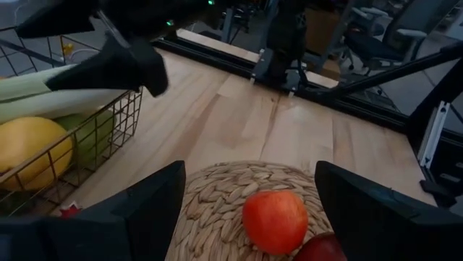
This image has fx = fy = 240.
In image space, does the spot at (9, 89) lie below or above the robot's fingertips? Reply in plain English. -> In the picture, the spot at (9, 89) is above the robot's fingertips.
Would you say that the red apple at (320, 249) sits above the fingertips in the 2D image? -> No.
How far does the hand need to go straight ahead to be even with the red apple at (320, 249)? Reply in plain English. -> Approx. 3.2 inches.
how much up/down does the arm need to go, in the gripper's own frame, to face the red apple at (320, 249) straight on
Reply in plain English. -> You need 5.2 inches down.
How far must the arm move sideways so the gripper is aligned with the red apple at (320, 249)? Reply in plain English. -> 3.0 inches right to line up with the red apple at (320, 249).
